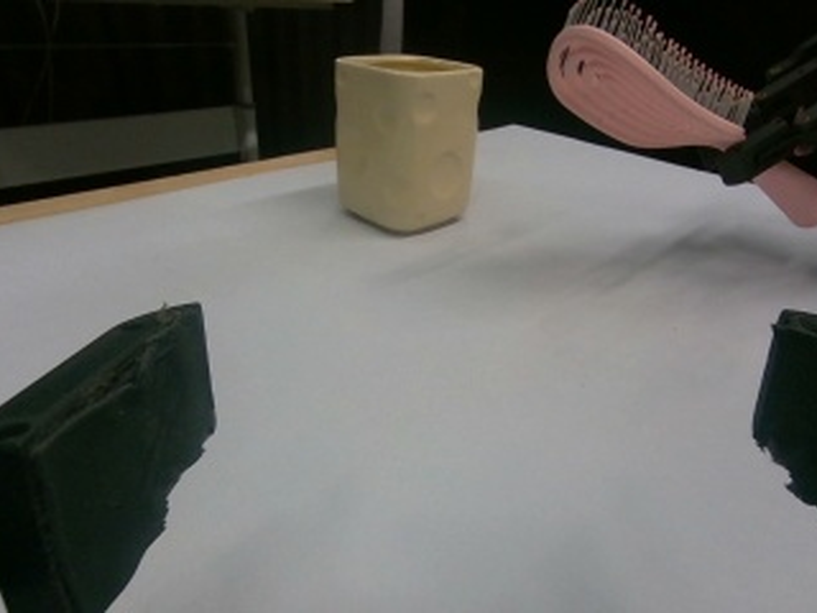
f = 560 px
[INFO] the cream square cup depth from viewpoint: 34 centimeters
[INFO] the cream square cup physical width: 10 centimeters
